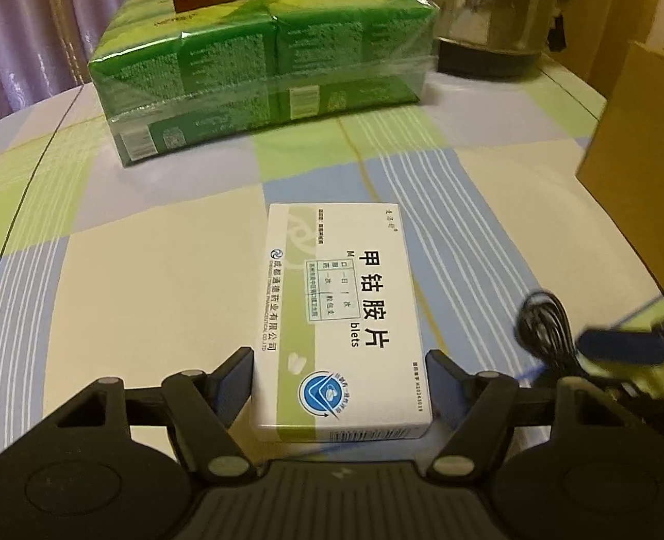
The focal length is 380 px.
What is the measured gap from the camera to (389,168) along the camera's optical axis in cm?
26.4

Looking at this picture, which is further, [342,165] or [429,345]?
[342,165]

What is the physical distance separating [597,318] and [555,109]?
26.2 cm

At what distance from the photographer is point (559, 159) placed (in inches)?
11.07

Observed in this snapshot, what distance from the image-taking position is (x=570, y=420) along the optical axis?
0.223ft

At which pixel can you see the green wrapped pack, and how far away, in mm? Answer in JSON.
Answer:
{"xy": [266, 63], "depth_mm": 245}

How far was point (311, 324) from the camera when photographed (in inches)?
6.19

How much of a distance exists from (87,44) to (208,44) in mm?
1119

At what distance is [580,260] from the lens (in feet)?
0.71

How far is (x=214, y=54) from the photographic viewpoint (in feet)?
0.74

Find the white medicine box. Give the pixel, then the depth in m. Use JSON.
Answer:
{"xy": [343, 316], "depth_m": 0.160}

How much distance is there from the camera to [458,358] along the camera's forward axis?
18.1cm

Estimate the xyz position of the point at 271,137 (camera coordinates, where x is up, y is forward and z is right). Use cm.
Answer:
(10.2, 28.6, -4.8)

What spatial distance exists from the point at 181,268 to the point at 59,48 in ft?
3.95

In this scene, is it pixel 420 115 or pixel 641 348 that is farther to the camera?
pixel 420 115

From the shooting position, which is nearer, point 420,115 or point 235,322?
point 235,322

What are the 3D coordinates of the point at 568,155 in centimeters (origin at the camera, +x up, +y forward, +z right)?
(10.2, 28.7, 21.1)

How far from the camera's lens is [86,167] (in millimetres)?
272

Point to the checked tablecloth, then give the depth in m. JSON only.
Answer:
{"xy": [153, 264], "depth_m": 0.215}

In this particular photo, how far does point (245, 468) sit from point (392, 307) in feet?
0.36
